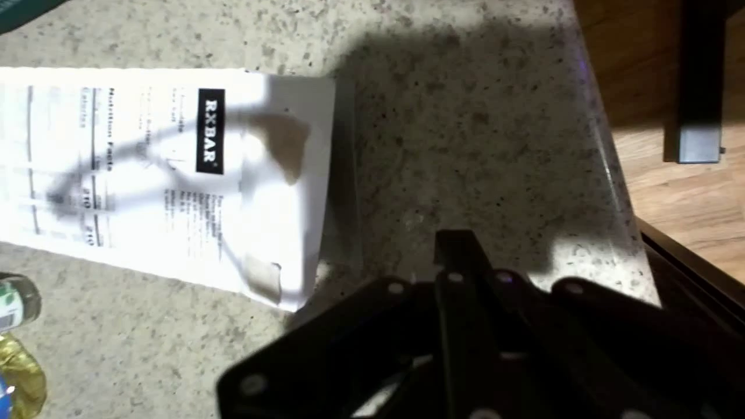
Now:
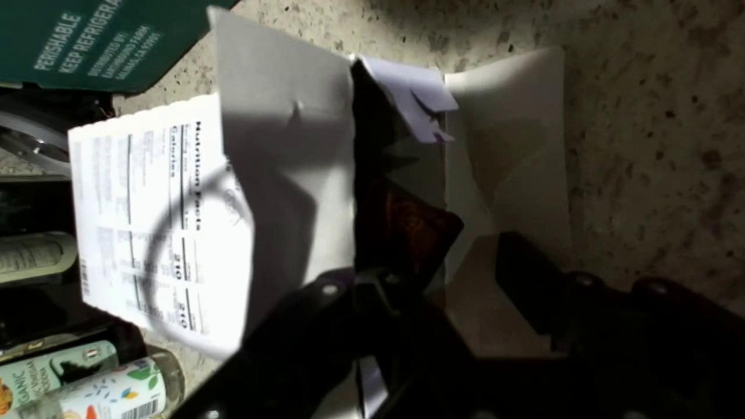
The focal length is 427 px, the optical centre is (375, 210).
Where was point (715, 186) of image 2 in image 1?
[399, 156]
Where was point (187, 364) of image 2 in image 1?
[45, 284]
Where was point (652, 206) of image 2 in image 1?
[374, 165]
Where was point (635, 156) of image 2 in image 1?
[367, 137]
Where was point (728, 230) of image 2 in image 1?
[403, 179]
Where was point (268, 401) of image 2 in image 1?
on the gripper
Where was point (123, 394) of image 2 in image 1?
out of view
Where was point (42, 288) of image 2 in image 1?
out of view
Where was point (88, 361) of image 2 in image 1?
out of view
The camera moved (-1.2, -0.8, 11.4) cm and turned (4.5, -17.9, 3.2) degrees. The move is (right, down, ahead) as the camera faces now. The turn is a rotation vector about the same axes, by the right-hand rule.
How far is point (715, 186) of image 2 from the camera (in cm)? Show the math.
In image 1: (399, 156)
Lens distortion: small
Without the rotation = (399, 156) rotated by (-4.5, 17.9, -3.2) degrees = (537, 182)
Disparity in x = 537 - 715 = -178 px
Pixels from centre = 537 - 375 = 162 px
Depth = (focal length * move right - pixels from centre * move ahead) / disparity = (427 * (-1.2) - 162 * 11.4) / (-178) = (-512.4 - 1846.8) / (-178) = -2359.2 / (-178) = 13.3 cm
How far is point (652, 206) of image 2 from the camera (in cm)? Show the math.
In image 1: (374, 165)
Lens distortion: small
Without the rotation = (374, 165) rotated by (-4.5, 17.9, -3.2) degrees = (510, 194)
Disparity in x = 510 - 652 = -142 px
Pixels from centre = 510 - 375 = 135 px
Depth = (focal length * move right - pixels from centre * move ahead) / disparity = (427 * (-1.2) - 135 * 11.4) / (-142) = (-512.4 - 1539) / (-142) = -2051.4 / (-142) = 14.4 cm
